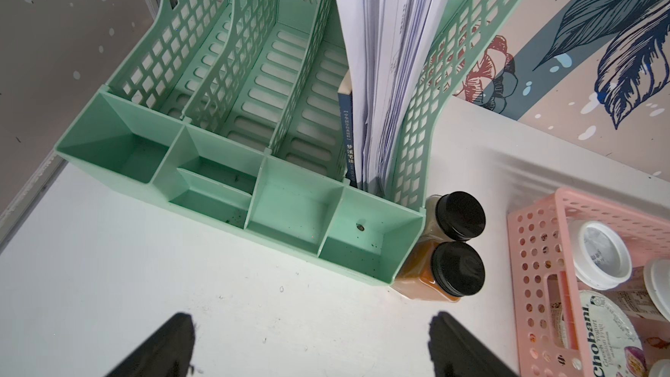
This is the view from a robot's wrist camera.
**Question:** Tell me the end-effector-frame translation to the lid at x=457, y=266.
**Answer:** 12.4 cm to the right, 7.5 cm down, 10.1 cm forward

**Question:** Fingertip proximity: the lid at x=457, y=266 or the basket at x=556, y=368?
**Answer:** lid

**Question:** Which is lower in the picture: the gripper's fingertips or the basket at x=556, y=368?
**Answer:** the basket at x=556, y=368

